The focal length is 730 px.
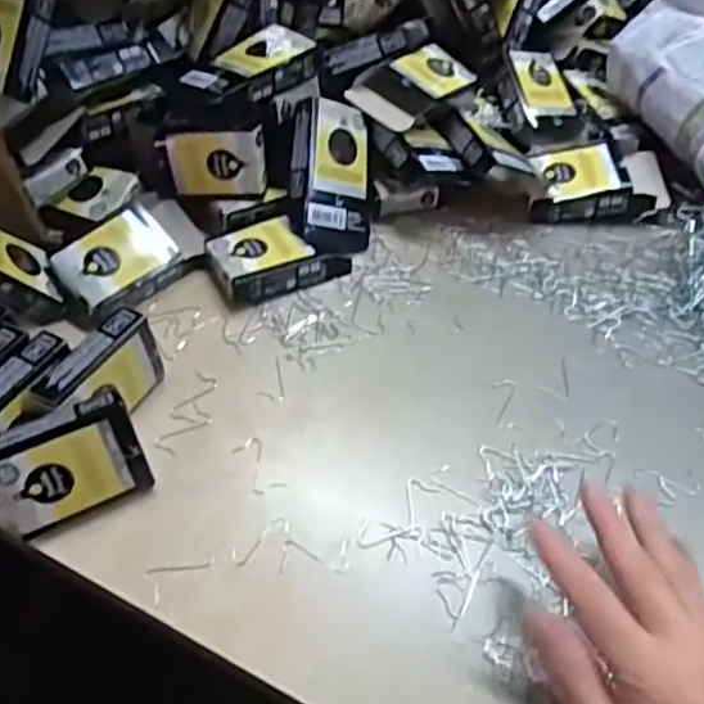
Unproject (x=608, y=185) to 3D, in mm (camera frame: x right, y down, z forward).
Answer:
(184, -120, 529)

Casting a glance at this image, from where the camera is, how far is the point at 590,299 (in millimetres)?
498

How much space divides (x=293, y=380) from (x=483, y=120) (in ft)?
0.960

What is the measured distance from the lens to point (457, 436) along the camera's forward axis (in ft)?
1.410

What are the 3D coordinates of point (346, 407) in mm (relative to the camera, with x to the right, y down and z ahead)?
(-4, 34, 442)

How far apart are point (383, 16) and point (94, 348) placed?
1.080 ft

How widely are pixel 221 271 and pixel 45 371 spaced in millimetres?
140

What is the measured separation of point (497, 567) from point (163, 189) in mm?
336

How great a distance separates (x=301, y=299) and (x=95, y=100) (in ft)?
0.672

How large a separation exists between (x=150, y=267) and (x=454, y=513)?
0.822ft

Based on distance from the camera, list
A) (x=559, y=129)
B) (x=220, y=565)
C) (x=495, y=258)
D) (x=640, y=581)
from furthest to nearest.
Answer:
1. (x=559, y=129)
2. (x=495, y=258)
3. (x=220, y=565)
4. (x=640, y=581)

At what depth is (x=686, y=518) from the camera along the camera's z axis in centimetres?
40.3

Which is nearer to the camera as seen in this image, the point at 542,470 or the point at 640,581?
the point at 640,581

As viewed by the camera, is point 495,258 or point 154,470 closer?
point 154,470

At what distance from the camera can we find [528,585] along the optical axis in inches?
14.71

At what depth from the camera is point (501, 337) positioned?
0.478m

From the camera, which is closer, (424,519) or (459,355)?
(424,519)

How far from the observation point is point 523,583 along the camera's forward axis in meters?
0.374

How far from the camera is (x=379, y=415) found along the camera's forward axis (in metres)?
0.439

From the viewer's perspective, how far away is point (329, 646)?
36.0cm

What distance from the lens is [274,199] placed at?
52.2 centimetres

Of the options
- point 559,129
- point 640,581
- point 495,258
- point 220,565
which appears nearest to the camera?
point 640,581

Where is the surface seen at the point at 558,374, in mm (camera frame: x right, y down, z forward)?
(128, 14, 459)
